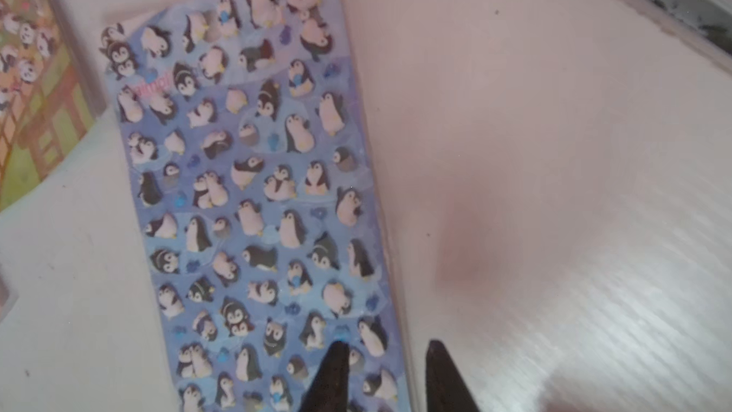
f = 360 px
* **Image up/down needed from the tool axis for the penguin sheet near (264, 195):** up
* **left or right from the fingertips to the penguin sheet near (264, 195):** left
* **approach-axis distance from the jaw tips to the penguin sheet near (264, 195) (inches):** 1.8
